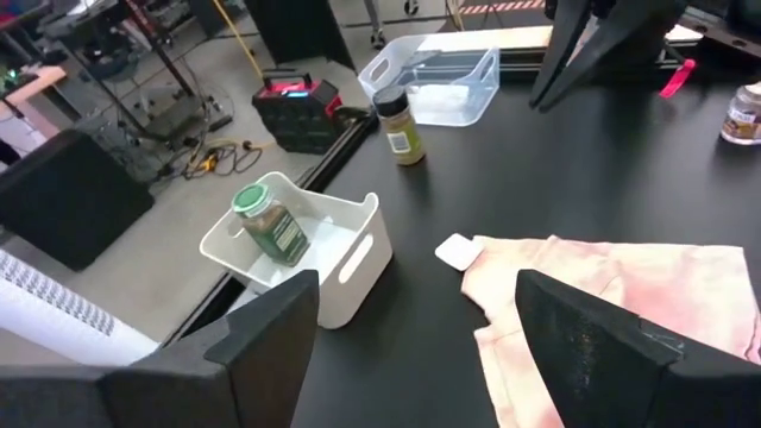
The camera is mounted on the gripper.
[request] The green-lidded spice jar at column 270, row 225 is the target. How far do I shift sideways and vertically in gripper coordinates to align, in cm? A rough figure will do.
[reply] Shift 14 cm to the left and 10 cm down.
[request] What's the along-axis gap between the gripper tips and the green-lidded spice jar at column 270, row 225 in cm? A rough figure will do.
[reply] 31 cm in the pointing direction.
